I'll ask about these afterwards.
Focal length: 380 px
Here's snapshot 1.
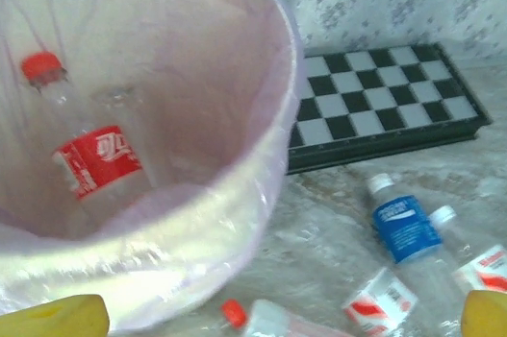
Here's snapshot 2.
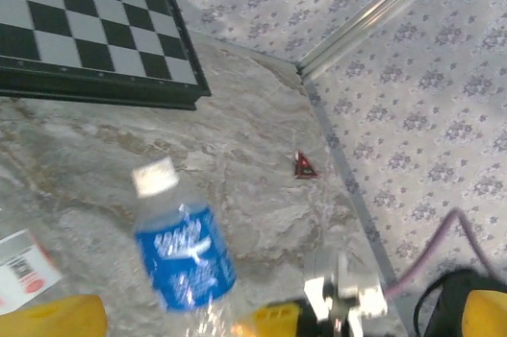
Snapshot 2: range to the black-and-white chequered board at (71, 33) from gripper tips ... 44.7 cm
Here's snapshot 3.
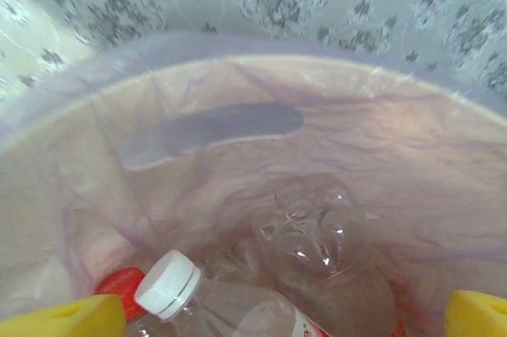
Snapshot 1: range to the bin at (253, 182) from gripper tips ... 10.0 cm
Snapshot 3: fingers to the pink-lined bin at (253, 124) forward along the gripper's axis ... 9.8 cm
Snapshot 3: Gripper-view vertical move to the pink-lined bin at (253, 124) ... Up
